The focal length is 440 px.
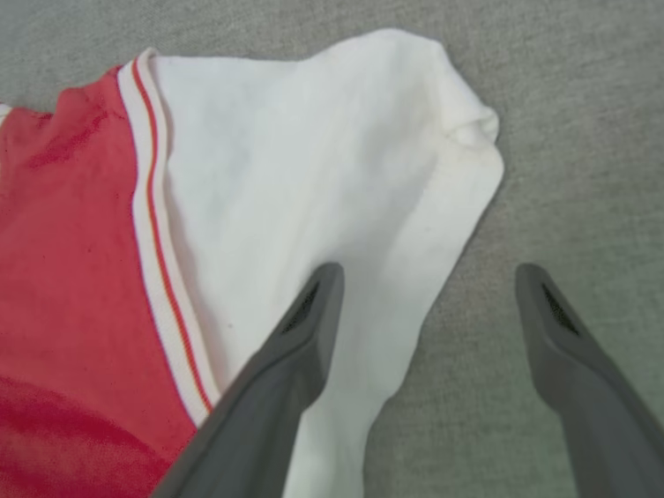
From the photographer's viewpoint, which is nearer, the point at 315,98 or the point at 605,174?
the point at 605,174

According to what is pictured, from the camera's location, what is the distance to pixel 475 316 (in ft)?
0.373

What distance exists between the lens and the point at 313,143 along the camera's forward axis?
0.401 feet

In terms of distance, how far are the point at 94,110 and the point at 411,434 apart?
0.149 metres

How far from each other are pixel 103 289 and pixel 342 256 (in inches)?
3.26

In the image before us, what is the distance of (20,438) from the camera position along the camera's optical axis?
14.6 cm

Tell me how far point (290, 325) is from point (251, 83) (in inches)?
3.35

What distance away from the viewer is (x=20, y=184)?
173mm

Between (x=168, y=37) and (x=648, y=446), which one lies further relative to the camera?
(x=168, y=37)

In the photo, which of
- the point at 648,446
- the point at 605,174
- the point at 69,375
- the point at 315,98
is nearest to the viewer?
the point at 648,446

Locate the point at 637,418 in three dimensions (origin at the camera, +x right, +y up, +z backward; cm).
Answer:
(4.9, -2.8, -6.2)

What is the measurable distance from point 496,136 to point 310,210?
0.055 meters

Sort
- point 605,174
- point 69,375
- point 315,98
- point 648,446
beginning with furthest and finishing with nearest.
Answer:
point 69,375
point 315,98
point 605,174
point 648,446

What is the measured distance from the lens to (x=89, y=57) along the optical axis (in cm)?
18.5

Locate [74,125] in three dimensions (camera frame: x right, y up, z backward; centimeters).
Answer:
(-8.7, 4.3, -16.6)

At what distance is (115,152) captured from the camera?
156 mm

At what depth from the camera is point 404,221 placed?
115 millimetres

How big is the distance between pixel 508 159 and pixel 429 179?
23 millimetres

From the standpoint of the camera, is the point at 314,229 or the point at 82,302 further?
the point at 82,302

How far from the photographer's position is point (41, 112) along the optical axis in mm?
191

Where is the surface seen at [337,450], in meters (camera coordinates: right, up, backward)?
(0.001, -0.049, -0.105)

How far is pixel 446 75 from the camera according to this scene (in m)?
0.111

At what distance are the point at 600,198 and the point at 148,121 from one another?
5.44 inches
